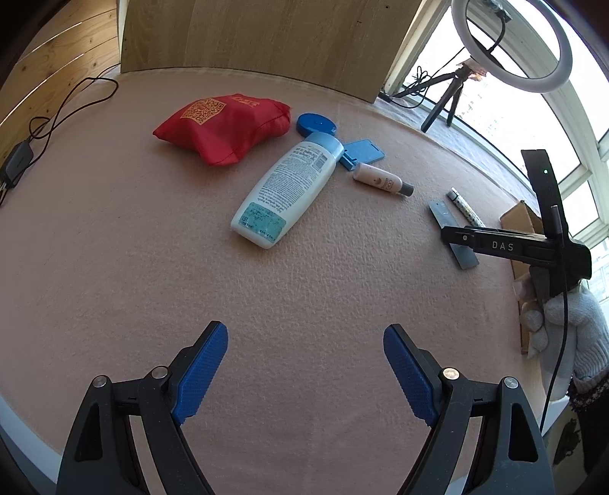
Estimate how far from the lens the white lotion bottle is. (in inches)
7.0 inches
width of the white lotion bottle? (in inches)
1.8 inches
